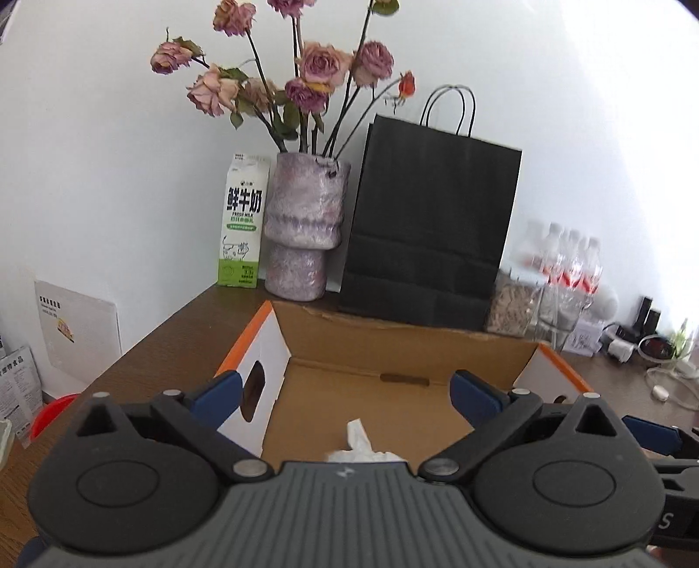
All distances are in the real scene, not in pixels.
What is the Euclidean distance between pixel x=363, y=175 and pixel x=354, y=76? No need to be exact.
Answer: ~16 centimeters
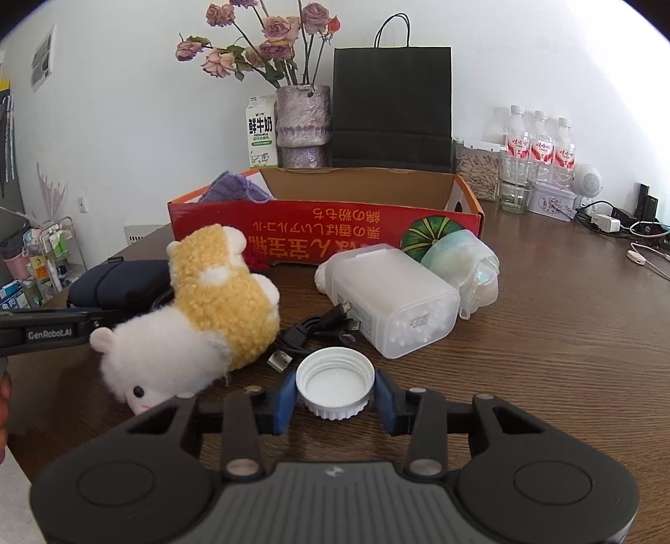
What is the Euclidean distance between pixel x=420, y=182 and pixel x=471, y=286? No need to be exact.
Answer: ~30 centimeters
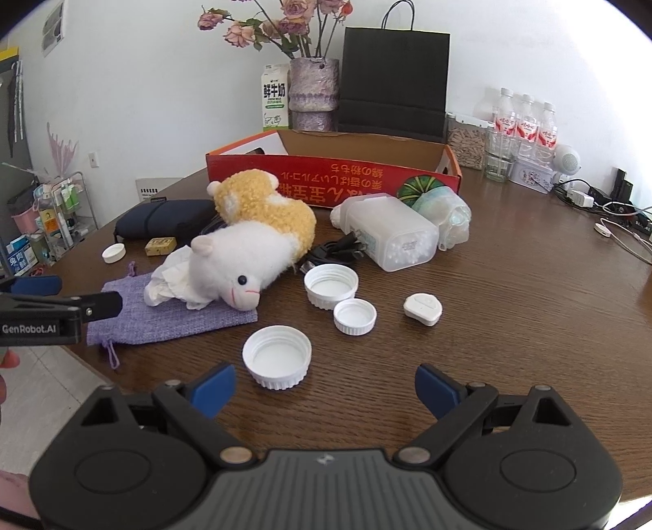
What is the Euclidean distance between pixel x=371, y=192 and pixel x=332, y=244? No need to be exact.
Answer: ~10 centimeters
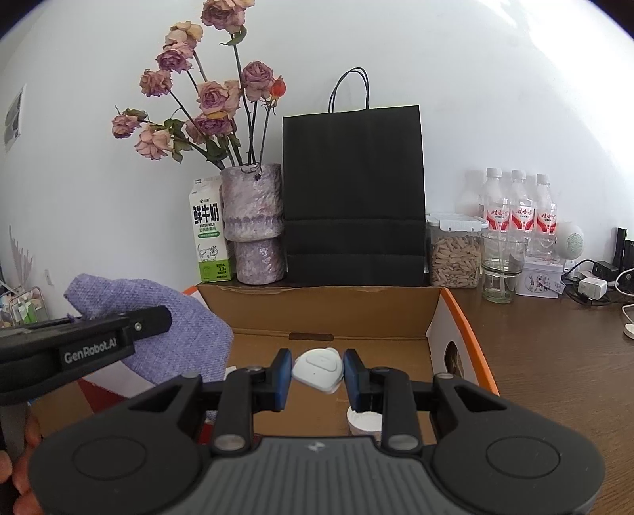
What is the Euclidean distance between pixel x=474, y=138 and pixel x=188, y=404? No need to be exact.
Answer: ~65 centimeters
